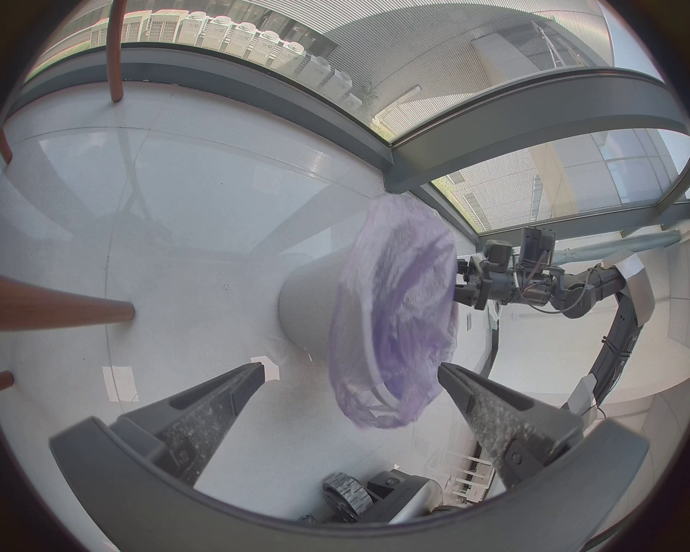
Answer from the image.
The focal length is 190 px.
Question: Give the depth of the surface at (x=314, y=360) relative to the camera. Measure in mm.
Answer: 369 mm

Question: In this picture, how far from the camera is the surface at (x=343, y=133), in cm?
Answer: 43.3 cm

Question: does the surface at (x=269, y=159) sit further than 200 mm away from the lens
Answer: yes

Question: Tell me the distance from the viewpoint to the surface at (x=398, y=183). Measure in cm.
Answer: 55.7 cm

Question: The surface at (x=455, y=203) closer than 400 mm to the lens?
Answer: no

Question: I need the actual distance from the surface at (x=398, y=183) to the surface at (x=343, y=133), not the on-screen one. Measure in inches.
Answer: 9.1 in

